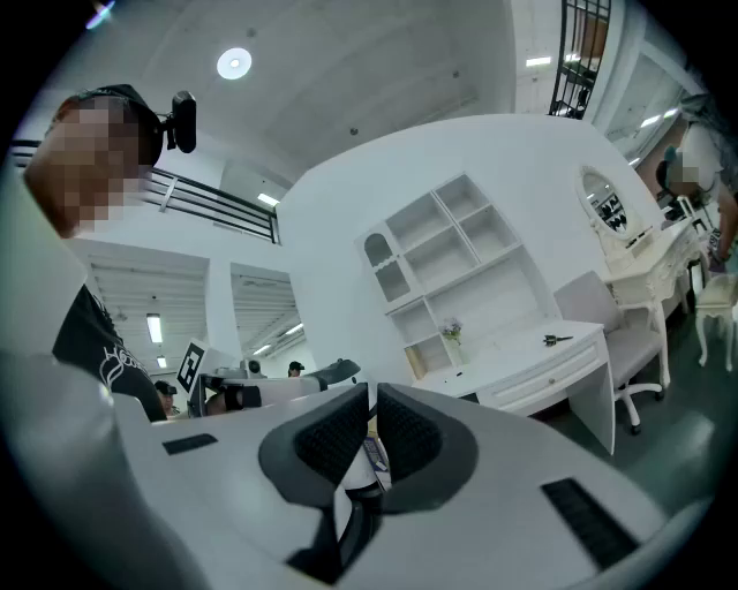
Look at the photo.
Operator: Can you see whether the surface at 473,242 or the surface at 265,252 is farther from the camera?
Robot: the surface at 265,252
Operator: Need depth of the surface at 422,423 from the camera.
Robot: about 0.07 metres
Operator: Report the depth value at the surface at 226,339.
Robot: about 1.23 metres
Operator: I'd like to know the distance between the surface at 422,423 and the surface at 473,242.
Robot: about 1.45 metres
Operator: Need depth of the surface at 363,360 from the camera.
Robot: about 1.61 metres
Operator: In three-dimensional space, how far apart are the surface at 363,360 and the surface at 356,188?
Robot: about 1.86 metres
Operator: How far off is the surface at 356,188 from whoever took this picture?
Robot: about 1.78 metres
